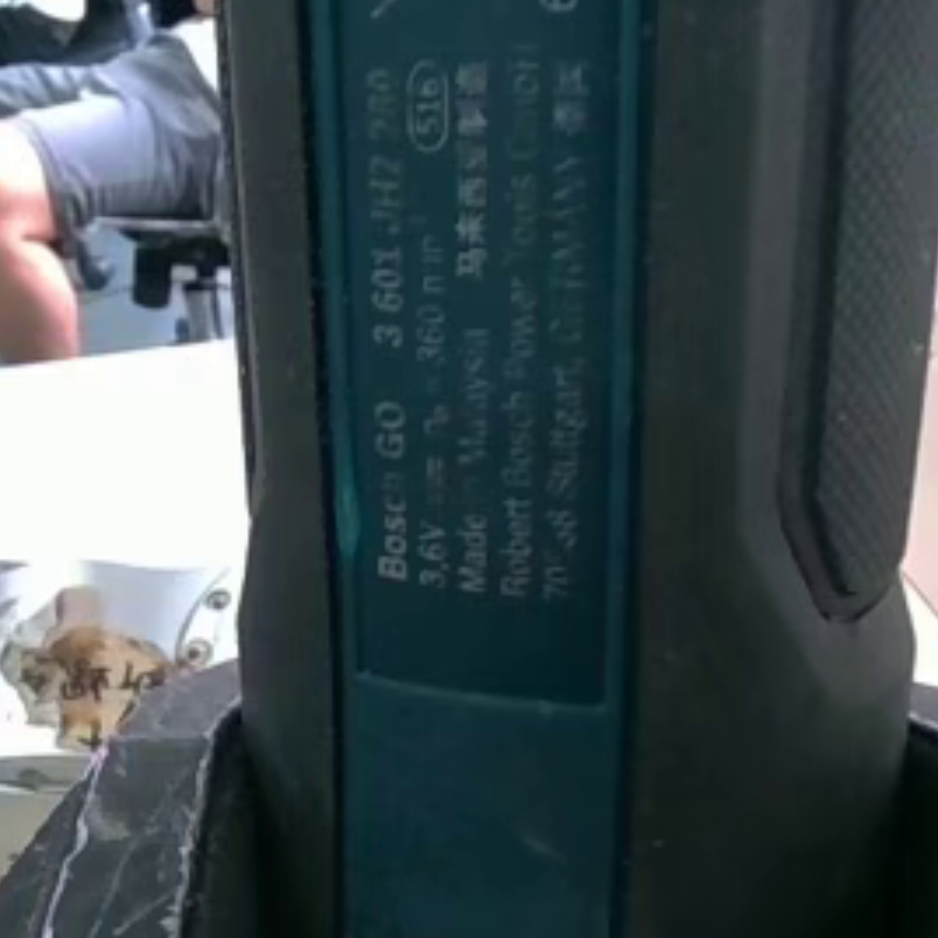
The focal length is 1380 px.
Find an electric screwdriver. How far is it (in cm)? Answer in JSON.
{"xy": [589, 155], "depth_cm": 6.0}
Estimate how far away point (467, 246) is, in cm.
6.2
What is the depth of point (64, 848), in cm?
6.9
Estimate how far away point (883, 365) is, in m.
0.07
